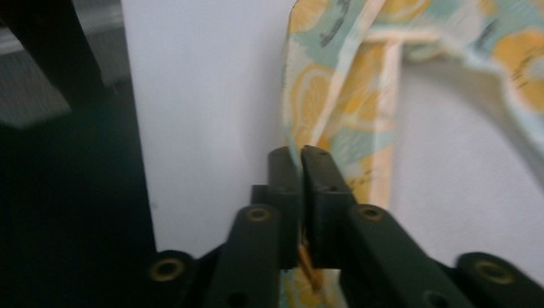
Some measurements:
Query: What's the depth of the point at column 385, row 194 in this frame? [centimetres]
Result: 11.5
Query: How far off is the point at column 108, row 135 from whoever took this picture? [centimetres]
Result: 14.8
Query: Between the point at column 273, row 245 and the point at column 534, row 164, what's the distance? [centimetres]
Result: 14.9
